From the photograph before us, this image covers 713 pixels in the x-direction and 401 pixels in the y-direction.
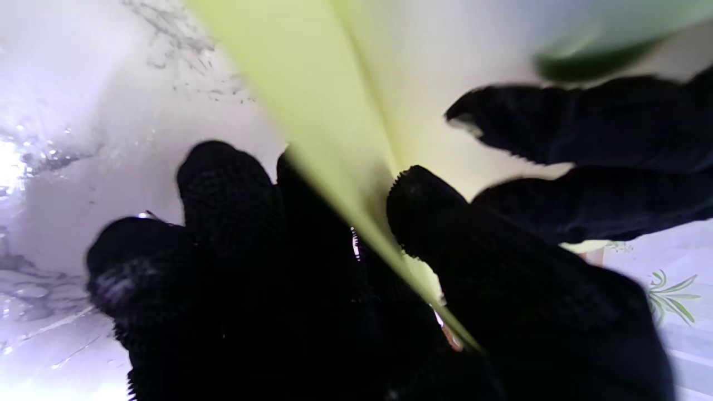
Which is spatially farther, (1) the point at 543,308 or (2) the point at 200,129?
(2) the point at 200,129

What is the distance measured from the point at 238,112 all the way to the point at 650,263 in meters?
0.617

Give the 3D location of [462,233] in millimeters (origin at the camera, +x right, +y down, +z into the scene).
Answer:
(28, 7, 75)

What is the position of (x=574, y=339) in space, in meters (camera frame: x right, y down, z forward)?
(0.042, 0.025, 0.056)

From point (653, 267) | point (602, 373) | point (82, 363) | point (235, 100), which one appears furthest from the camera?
point (653, 267)

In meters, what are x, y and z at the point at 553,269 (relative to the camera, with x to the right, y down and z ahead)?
(0.042, 0.013, 0.062)

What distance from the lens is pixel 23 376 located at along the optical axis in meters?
0.089

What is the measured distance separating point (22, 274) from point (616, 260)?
0.659 m

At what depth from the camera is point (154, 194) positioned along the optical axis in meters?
0.112

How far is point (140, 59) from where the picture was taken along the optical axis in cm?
10.2

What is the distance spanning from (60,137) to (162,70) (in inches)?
1.53

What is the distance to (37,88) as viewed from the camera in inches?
3.28

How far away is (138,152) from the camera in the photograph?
10.5cm

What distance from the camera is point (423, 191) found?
9.3 centimetres

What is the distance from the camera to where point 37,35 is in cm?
8.2

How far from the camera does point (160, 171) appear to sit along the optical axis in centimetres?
11.2

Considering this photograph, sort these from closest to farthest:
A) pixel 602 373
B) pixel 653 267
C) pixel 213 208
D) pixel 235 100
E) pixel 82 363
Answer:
pixel 602 373 < pixel 213 208 < pixel 82 363 < pixel 235 100 < pixel 653 267

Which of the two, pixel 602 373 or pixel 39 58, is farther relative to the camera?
pixel 39 58

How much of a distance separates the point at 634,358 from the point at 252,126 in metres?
0.144

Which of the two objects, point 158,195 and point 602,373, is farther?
point 158,195

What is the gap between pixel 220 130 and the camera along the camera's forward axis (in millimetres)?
128

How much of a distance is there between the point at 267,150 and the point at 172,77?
0.164ft

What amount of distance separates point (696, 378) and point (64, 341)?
62.5 cm
